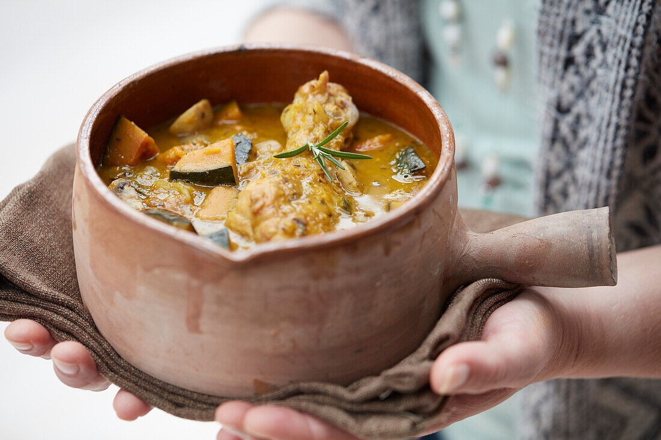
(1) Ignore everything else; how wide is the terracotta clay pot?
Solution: 152 mm
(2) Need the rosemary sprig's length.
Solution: 51 mm
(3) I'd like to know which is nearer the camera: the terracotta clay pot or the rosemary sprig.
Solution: The terracotta clay pot
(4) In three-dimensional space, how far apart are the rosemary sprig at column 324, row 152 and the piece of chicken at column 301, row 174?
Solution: 23 mm
